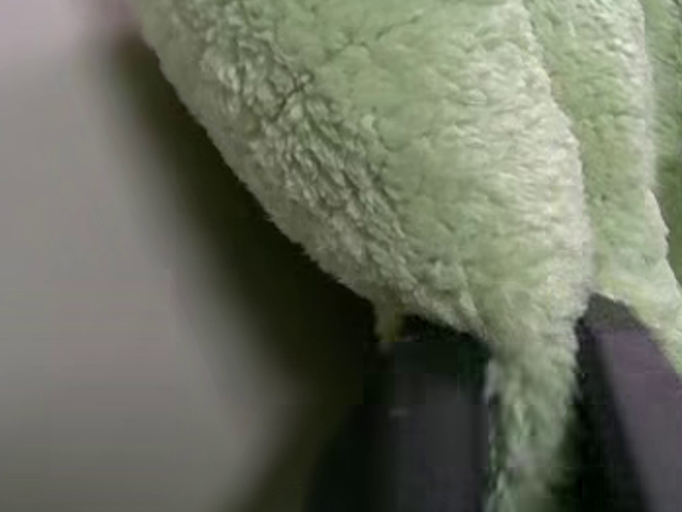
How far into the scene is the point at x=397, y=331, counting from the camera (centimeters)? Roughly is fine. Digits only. 8
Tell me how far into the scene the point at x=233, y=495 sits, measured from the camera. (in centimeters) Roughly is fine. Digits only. 10
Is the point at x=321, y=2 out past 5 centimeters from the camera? yes
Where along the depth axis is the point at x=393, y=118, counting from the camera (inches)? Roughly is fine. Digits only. 3
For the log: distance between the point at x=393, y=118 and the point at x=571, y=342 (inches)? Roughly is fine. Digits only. 1
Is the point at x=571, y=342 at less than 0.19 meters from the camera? yes
